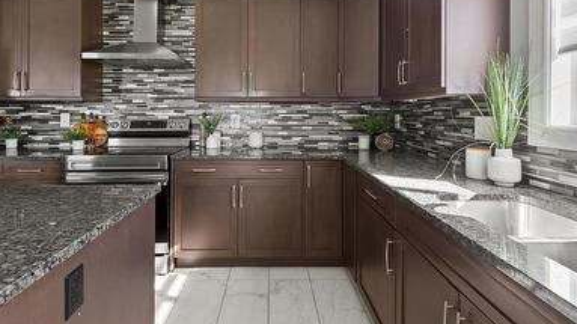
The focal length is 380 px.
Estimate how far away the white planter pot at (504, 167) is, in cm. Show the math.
Edge pixels: (504, 148), (504, 186)
Real size ≈ 16.9 cm
Apparent size = 186 − 148 = 38 px
Distance from the camera = focal length × real size / apparent size = 380 × 16.9 / 38 = 169.0 cm
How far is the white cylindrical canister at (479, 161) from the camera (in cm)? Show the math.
Edge pixels: (477, 147), (477, 180)
Real size ≈ 16.2 cm
Apparent size = 180 − 147 = 33 px
Distance from the camera = focal length × real size / apparent size = 380 × 16.2 / 33 = 186.5 cm
